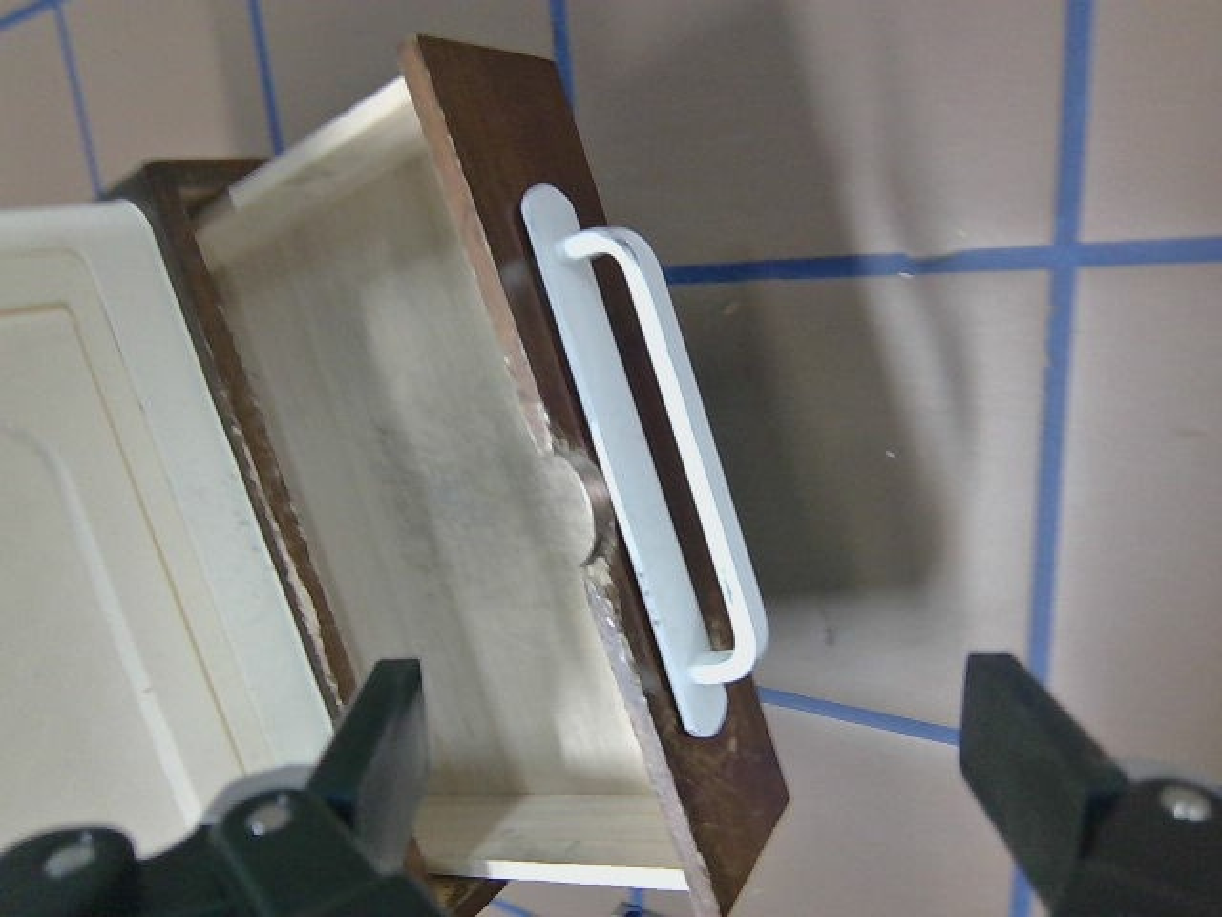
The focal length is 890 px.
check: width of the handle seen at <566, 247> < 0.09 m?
Yes
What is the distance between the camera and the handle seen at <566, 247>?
303 mm
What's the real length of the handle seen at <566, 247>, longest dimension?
162 mm
